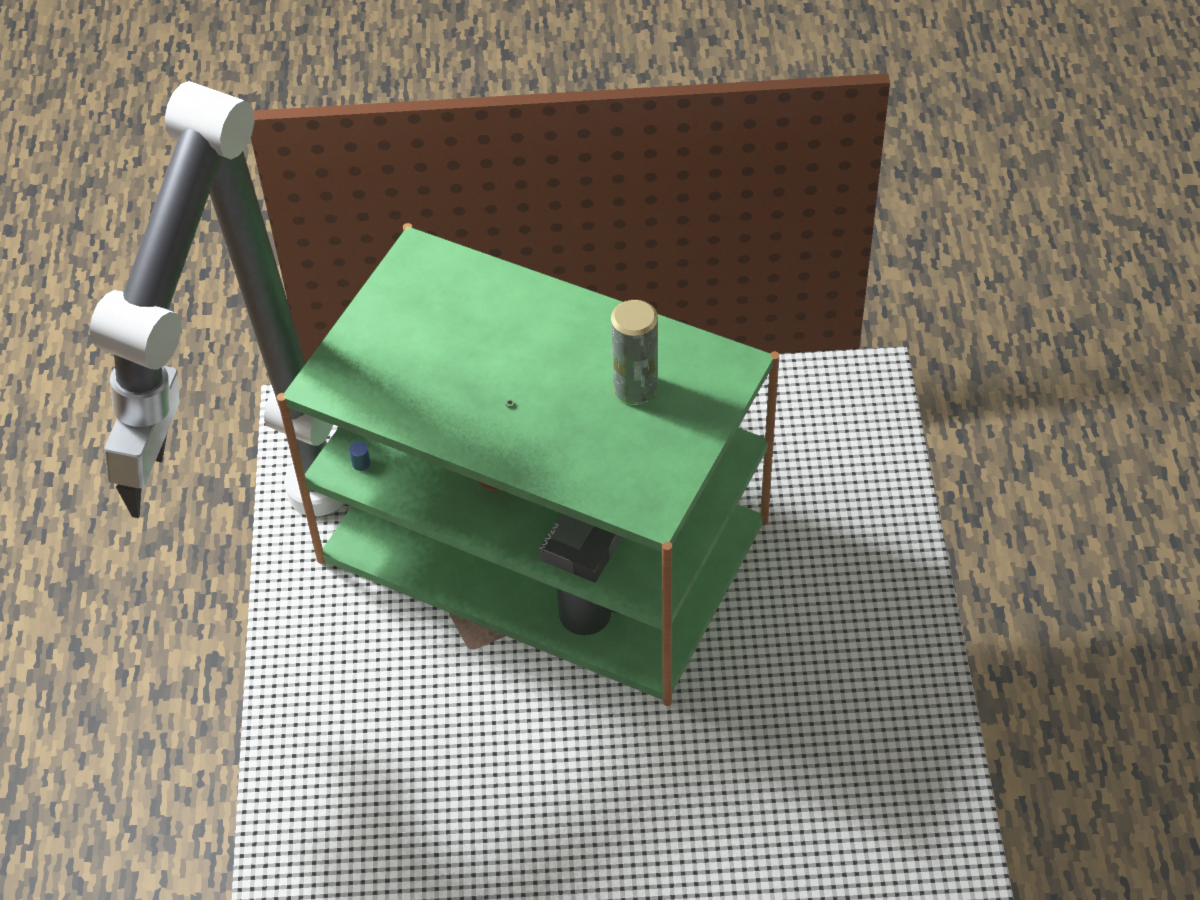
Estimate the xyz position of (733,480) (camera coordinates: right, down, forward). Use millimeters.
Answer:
(166, 38, 2530)

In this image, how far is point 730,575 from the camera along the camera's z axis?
8.667ft

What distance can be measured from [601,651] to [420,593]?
25.2 cm

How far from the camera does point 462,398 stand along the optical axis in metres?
2.41

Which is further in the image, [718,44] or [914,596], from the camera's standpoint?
[718,44]

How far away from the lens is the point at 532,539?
2.48 metres

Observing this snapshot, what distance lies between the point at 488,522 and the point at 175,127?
635mm

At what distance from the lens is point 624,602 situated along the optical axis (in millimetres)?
2426

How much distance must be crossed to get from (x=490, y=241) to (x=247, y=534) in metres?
0.74

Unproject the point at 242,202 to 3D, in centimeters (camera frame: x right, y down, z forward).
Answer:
(-39.6, -27.4, 225.2)

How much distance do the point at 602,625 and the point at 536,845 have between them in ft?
1.00

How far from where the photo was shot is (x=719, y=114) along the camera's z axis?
299.8 centimetres

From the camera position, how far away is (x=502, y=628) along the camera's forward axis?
2604 millimetres

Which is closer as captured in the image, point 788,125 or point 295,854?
point 295,854

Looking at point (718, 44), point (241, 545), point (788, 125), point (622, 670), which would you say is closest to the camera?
point (622, 670)

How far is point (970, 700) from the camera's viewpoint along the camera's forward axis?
254.1 cm

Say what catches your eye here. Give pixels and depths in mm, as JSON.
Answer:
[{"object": "box", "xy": [578, 547], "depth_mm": 2440}]

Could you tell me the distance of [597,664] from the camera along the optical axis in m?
2.57
